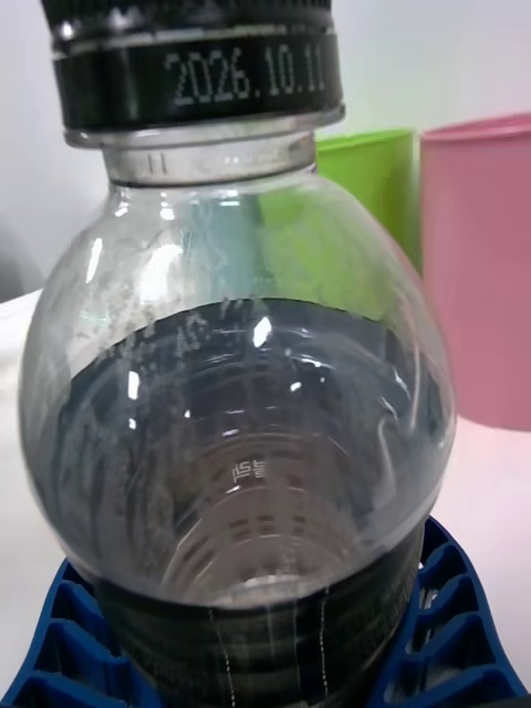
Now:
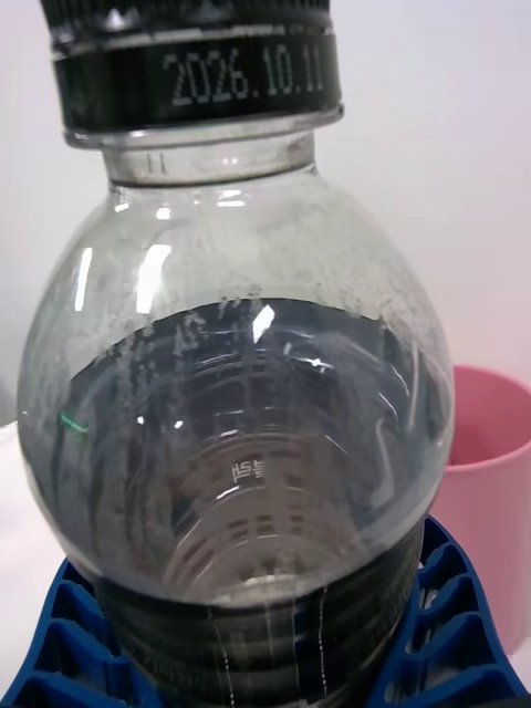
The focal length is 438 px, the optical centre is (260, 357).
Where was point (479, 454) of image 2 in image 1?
out of view
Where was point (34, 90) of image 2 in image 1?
out of view
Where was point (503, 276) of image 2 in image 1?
out of view
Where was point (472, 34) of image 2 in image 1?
out of view
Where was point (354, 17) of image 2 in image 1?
out of view
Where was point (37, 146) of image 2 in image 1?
out of view
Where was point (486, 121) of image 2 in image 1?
out of view
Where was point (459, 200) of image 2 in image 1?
out of view
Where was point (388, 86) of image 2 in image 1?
out of view
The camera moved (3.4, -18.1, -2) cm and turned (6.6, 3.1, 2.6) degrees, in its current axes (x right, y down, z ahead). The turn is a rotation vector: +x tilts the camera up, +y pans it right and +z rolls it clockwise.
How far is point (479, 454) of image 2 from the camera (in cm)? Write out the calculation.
In image 1: out of view, so can't triangulate
Depth by eye ≈ 41.3 cm
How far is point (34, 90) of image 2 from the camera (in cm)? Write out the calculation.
In image 1: out of view, so can't triangulate
Depth by eye ≈ 69.8 cm
